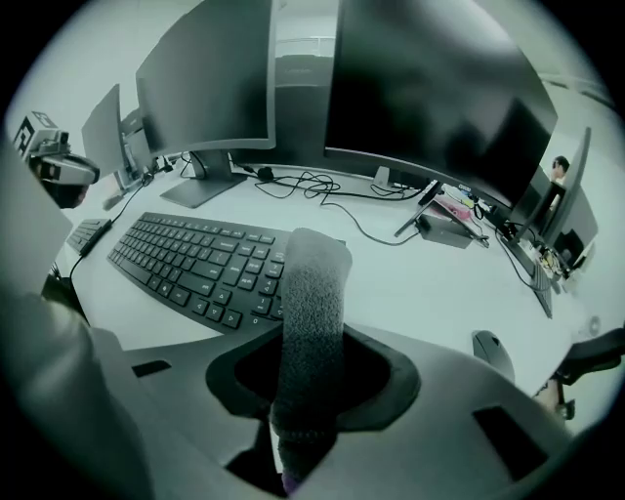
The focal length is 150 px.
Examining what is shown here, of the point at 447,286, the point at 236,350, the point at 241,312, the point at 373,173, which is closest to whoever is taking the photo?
the point at 236,350

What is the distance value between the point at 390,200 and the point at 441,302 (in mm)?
277

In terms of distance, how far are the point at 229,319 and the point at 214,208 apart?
9.78 inches

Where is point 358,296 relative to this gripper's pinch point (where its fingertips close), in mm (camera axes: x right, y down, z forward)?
(58, 0, 54)

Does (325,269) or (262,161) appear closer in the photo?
(325,269)

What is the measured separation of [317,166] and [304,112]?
0.169 m

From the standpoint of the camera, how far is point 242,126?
18.0cm

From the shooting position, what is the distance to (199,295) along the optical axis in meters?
0.127

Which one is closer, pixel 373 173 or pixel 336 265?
pixel 336 265

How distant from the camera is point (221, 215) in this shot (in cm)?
25.1

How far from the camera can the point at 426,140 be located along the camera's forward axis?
171 millimetres

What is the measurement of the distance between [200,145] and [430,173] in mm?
453

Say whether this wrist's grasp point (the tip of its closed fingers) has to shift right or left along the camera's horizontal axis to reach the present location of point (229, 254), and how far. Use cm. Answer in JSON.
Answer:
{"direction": "left", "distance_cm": 9.1}

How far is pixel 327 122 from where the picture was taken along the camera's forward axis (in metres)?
0.171

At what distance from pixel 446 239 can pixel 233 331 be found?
1.212 ft

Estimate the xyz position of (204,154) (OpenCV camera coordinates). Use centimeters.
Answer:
(-29.7, -26.0, 30.7)

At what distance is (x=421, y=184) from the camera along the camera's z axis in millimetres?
414

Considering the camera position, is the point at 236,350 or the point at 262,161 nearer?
the point at 236,350

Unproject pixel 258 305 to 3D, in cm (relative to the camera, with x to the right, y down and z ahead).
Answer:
(-5.1, 5.1, 12.7)

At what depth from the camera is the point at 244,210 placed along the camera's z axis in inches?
10.44

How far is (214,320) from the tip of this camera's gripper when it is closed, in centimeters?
8.6

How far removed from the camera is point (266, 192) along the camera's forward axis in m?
0.322

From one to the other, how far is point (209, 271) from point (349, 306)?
0.518 feet

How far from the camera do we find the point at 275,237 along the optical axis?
0.596 feet

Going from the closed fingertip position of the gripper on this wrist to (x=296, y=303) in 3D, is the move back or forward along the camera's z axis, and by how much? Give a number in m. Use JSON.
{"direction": "back", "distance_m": 0.021}

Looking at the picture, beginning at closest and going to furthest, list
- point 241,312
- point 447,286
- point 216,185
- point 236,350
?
point 236,350, point 241,312, point 447,286, point 216,185

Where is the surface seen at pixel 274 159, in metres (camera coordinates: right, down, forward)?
(-0.131, -0.306, 0.447)
